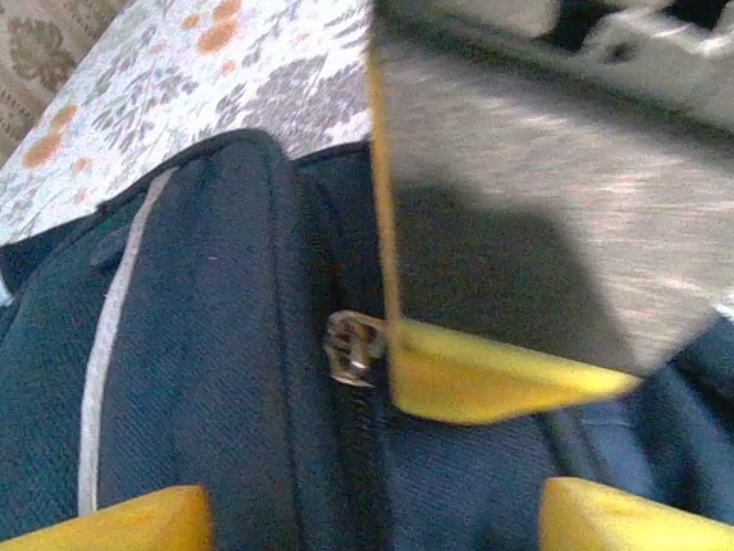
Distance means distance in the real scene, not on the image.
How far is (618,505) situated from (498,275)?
1.43 inches

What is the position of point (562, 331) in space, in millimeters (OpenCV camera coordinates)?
(26, 8, 79)

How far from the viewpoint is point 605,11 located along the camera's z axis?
6.5 centimetres

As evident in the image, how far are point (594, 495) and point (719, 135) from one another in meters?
0.050

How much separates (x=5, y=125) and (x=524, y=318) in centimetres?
61.4

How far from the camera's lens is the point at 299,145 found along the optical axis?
38.8 centimetres

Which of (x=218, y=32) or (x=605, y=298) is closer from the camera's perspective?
(x=605, y=298)

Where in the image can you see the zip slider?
[356, 348]

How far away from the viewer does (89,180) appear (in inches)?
18.10

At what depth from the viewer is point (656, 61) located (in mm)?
66

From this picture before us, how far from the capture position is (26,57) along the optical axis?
0.568 meters

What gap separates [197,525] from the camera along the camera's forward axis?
0.290 ft

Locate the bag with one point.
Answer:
(223,434)

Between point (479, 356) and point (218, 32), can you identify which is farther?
point (218, 32)

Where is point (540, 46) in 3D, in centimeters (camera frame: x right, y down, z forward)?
(2.0, -2.6, 6.7)

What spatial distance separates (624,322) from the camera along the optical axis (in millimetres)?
78

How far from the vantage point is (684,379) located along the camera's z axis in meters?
0.146

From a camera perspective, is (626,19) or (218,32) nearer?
(626,19)
